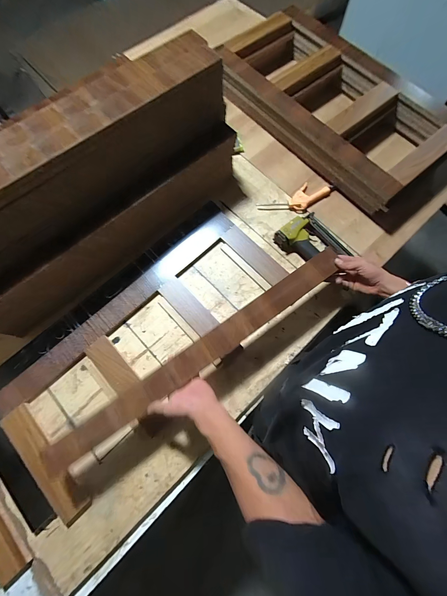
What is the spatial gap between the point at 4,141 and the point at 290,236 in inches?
25.60

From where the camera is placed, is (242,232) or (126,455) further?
(242,232)

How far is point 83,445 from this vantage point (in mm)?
510

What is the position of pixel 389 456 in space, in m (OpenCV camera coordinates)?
(0.105, 0.100, 0.163)

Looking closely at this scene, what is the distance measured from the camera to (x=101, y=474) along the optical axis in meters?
0.589

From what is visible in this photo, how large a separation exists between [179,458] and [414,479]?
1.862 feet

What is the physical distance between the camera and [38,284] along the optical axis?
584 mm

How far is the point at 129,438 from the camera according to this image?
24.25 inches

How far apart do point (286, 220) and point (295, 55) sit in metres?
0.760

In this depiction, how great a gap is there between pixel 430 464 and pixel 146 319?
64.5 cm

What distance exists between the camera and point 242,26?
1.067 m

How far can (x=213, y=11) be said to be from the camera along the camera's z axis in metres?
1.120

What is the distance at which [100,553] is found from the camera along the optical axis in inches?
22.00

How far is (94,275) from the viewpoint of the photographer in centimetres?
68.5

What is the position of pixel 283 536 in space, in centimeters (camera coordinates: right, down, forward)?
(6.4, 25.1, 27.8)

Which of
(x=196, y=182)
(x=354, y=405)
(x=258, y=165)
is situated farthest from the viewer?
(x=258, y=165)

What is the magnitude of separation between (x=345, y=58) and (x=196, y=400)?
3.885ft

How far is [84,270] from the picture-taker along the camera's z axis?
64.9 centimetres

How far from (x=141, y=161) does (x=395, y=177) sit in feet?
2.197

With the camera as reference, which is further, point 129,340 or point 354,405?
point 129,340

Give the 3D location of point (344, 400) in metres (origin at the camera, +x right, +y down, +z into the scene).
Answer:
(0.101, 0.085, 0.216)

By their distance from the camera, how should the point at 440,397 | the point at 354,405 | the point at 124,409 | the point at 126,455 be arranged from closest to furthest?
1. the point at 440,397
2. the point at 354,405
3. the point at 124,409
4. the point at 126,455
